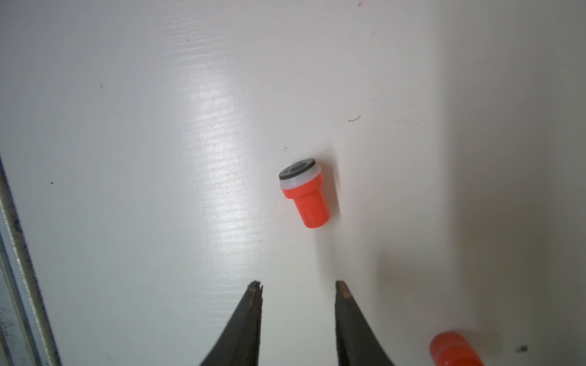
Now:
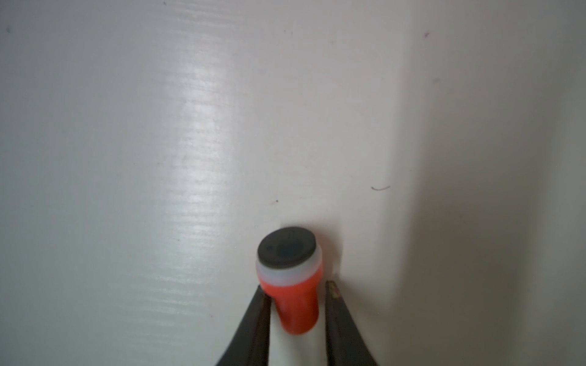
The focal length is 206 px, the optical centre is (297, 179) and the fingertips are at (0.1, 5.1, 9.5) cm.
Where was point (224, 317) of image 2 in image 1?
[269, 240]
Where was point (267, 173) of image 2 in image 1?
[275, 130]
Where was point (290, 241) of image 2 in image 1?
[298, 165]
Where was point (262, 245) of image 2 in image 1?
[281, 172]
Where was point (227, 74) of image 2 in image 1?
[235, 72]
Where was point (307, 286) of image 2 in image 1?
[313, 187]
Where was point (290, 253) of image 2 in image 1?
[298, 168]
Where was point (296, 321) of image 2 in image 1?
[313, 217]
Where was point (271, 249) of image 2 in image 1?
[286, 172]
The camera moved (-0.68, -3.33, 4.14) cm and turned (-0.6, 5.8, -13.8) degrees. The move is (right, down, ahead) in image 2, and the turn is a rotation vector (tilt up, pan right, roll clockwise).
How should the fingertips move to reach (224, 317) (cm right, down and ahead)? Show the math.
Same point in image 1: (269, 240)
Lens distortion: small
Without the rotation = (269, 240) rotated by (0.6, -5.8, 13.8) degrees = (234, 228)
Disparity in y = 228 - 317 = -89 px
Pixels from centre = 228 - 179 = 49 px
Depth = (focal length * move down - pixels from centre * move ahead) / disparity = (206 * (-3.33) - 49 * 4.14) / (-89) = (-685.98 - 202.86) / (-89) = -888.84 / (-89) = 10.0 cm
Right of the camera ≈ -3.6 cm
Down from the camera ≈ 6.3 cm
From the fingertips = (right, down, depth) - fingertips = (-3.6, 6.3, 10.0) - (0.1, 5.1, 9.5) = (-3.7, 1.2, 0.5) cm
If I closed now, would that point be between the fingertips? maybe
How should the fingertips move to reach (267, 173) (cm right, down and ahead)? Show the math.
Same point in image 1: (275, 130)
Lens distortion: small
Without the rotation = (275, 130) rotated by (0.6, -5.8, 13.8) degrees = (267, 121)
Disparity in y = 121 - 173 = -52 px
Pixels from centre = 121 - 179 = -58 px
Depth = (focal length * move down - pixels from centre * move ahead) / disparity = (206 * (-3.33) - (-58) * 4.14) / (-52) = (-685.98 - (-240.12)) / (-52) = -445.86 / (-52) = 8.6 cm
Right of the camera = (x - centre x) * depth / focal length = (267 - 297) * 8.6 / 206 = -1.3 cm
Down from the camera = (y - centre y) * depth / focal length = (173 - 179) * 8.6 / 206 = -0.3 cm
From the fingertips = (right, down, depth) - fingertips = (-1.3, -0.3, 8.6) - (0.1, 5.1, 9.5) = (-1.4, -5.4, -0.9) cm
If I closed now, would that point be between the fingertips? no
